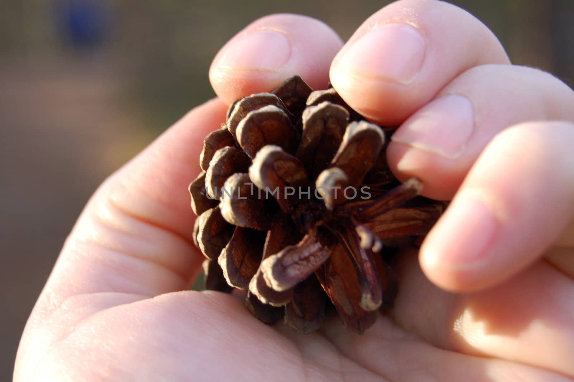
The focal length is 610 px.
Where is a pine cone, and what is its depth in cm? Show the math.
Position in the image: (303, 208)
Opposite edges: (249, 96), (361, 332)
Size in the image = √((361 − 249)² + (332 − 96)²) = 261 px
True size ≈ 4.0 cm
Distance from the camera = focal length × true size / size in the image = 610 × 4.0 / 261 = 9.3 cm
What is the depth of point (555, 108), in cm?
9.7
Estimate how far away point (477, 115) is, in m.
0.092
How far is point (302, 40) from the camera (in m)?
0.122
